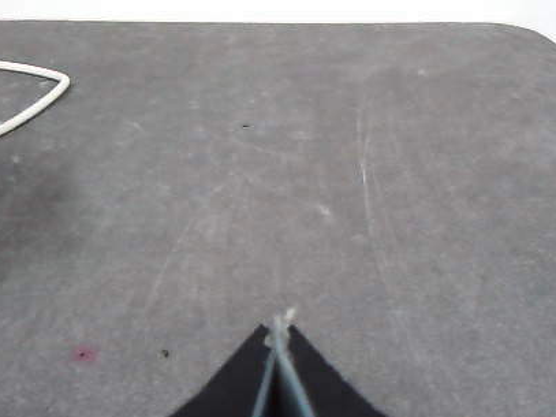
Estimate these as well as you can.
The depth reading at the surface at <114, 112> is 50.4 centimetres.
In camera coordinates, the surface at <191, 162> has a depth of 43.9 centimetres.
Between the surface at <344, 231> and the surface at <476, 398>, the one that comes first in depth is the surface at <476, 398>.
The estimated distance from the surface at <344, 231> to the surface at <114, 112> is 23.6 centimetres.
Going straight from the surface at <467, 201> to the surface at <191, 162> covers 19.2 centimetres.
